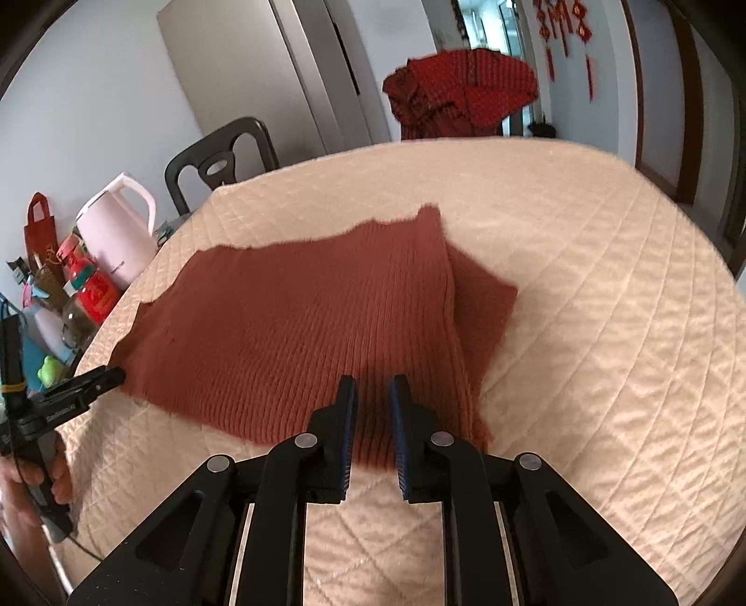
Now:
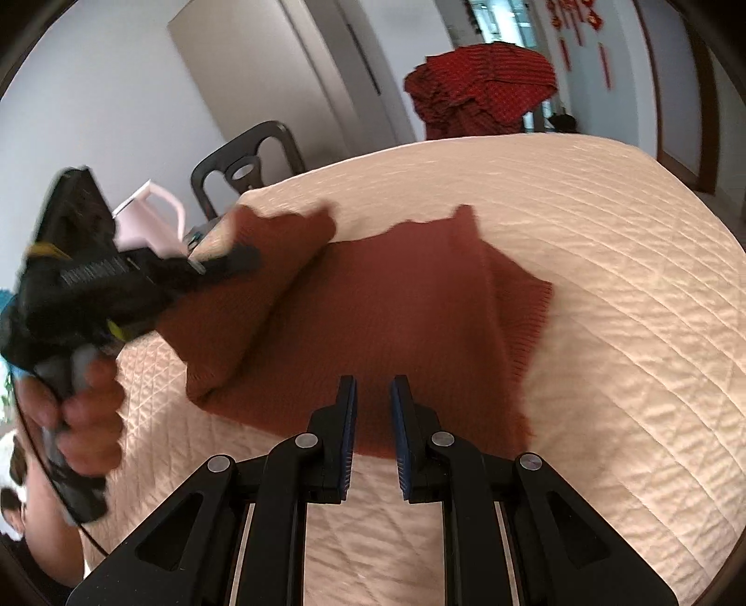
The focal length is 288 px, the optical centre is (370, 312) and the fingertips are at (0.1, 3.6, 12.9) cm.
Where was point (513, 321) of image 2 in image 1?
[476, 322]
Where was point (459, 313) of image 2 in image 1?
[419, 313]
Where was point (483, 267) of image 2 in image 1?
[448, 267]
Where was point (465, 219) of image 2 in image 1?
[430, 219]
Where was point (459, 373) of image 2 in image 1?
[417, 375]
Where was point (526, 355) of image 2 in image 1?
[489, 358]
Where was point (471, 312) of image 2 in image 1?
[434, 312]
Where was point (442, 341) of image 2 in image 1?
[401, 342]
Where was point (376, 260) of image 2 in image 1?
[338, 259]
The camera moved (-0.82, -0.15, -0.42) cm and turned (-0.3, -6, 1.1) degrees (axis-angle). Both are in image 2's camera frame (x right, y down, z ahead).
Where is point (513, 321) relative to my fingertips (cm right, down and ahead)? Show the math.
Match in image 1: (476, 322)
Lens distortion: small
With the camera's turn undone = (476, 322) rotated by (0.3, 6, -1.1) degrees = (512, 318)
Disparity in y = 318 - 321 = -3 px, too small to triangulate
Depth ≈ 14.3 cm
Right of the camera ≈ 7.8 cm
Down from the camera ≈ 0.5 cm
Offset = (right, down, depth) - fingertips = (7.8, 0.5, 14.3) - (0.1, 3.6, 12.9) = (7.7, -3.1, 1.4) cm
Is that point where the fingertips would close? no
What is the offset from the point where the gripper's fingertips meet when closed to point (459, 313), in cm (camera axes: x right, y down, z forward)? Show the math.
Match in image 1: (419, 313)
Lens distortion: too large to triangulate
Depth ≈ 15.6 cm
Right of the camera ≈ 5.0 cm
Down from the camera ≈ 0.0 cm
Offset = (right, down, depth) - fingertips = (5.0, 0.0, 15.6) - (0.1, 3.6, 12.9) = (4.9, -3.6, 2.7) cm
Is that point where the fingertips would close? no
